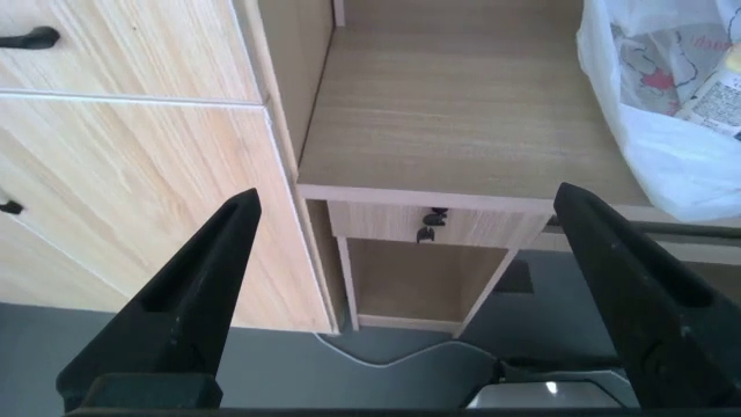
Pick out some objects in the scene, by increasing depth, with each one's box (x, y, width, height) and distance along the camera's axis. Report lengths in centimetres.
- light wood cabinet: [0, 0, 262, 103], 31.0 cm
- light wood cabinet: [0, 97, 329, 233], 47.7 cm
- light wood cabinet: [299, 0, 442, 335], 48.7 cm
- white plastic bag: [577, 0, 164, 221], 57.2 cm
- light wood cabinet: [0, 215, 127, 95], 75.3 cm

